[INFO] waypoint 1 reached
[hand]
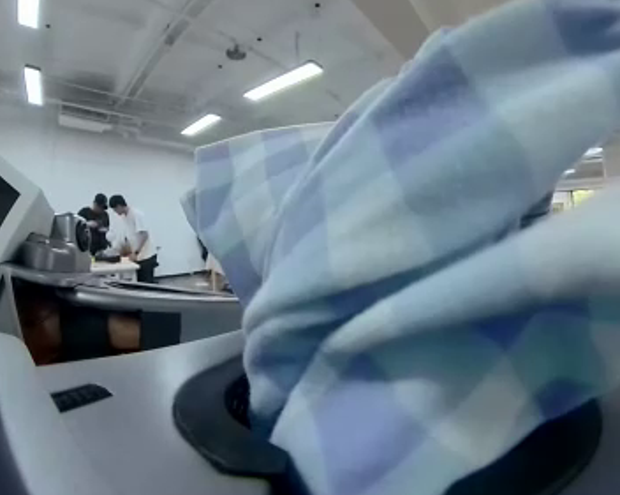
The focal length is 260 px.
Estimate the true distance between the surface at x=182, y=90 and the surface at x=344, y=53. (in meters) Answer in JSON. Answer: {"estimate_m": 3.00}
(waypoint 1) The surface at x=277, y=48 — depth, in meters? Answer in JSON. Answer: {"estimate_m": 3.09}
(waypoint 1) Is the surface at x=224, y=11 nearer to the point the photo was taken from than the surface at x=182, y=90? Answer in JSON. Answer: {"estimate": true}
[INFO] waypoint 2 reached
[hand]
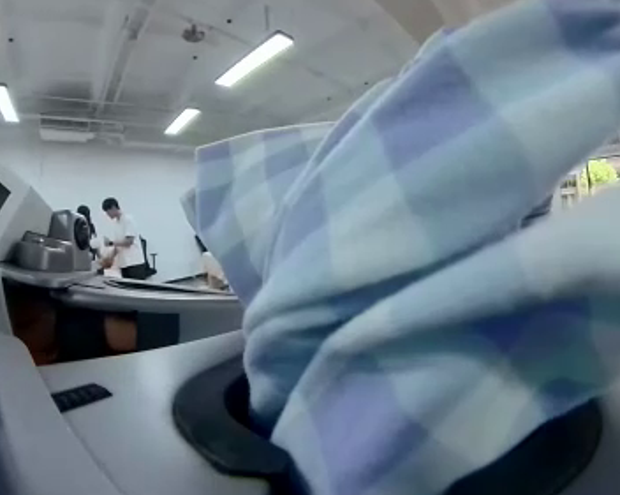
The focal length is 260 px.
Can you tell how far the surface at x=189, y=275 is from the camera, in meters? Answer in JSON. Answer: {"estimate_m": 5.67}
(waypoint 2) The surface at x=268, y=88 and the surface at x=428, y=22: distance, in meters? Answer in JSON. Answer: {"estimate_m": 4.23}
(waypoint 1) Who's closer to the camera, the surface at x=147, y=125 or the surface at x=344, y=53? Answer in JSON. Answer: {"estimate": "surface at x=344, y=53"}
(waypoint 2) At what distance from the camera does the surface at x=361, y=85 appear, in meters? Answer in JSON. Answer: {"estimate_m": 4.52}
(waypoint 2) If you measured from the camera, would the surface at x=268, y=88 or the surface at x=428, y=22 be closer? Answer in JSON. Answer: {"estimate": "surface at x=428, y=22"}
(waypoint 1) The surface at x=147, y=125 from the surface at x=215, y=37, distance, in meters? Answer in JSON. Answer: {"estimate_m": 2.63}
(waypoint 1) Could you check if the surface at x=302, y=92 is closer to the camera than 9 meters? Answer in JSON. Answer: {"estimate": true}
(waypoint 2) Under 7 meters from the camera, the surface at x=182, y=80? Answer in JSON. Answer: {"estimate": true}
